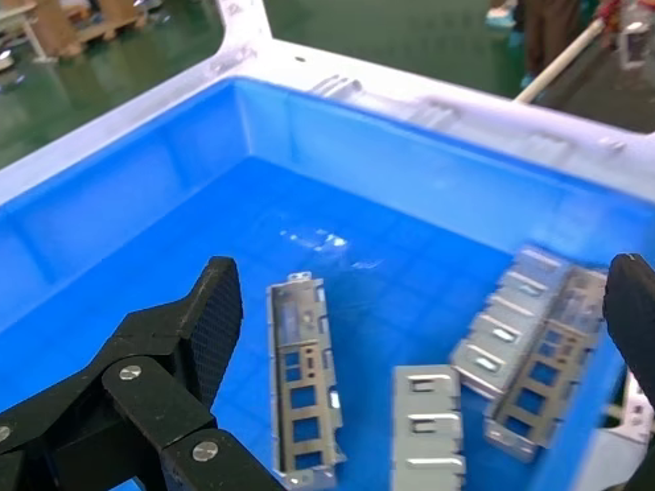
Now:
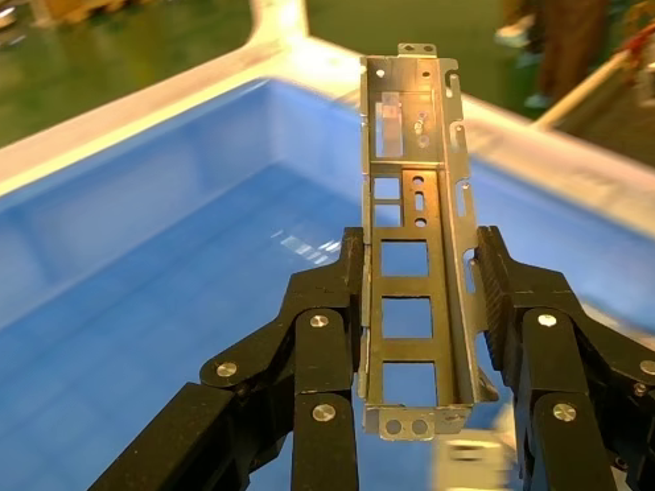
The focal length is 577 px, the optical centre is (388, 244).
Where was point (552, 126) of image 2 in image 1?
[532, 97]
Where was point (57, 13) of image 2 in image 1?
[53, 50]
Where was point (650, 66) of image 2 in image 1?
[627, 29]
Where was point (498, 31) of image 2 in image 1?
[488, 13]
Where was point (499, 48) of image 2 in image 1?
[491, 30]
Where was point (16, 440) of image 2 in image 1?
hidden
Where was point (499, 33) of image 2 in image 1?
[489, 16]
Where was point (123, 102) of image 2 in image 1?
[107, 118]
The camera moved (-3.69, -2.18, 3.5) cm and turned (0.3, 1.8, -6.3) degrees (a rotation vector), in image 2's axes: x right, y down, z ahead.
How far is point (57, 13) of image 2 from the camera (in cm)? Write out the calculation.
Match in image 1: (53, 50)
Lens distortion: small
Corrected for the turn = (53, 50) rotated by (-0.3, -1.8, 6.3) degrees = (53, 13)
Parallax in x = 53 - 57 = -4 px, too small to triangulate
Depth by eye ≈ 401.7 cm
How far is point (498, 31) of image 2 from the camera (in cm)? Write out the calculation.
Match in image 1: (488, 13)
Lens distortion: small
Corrected for the turn = (488, 13) rotated by (-0.3, -1.8, 6.3) degrees = (494, 29)
Parallax in x = 494 - 498 = -4 px, too small to triangulate
Depth by eye ≈ 373.6 cm
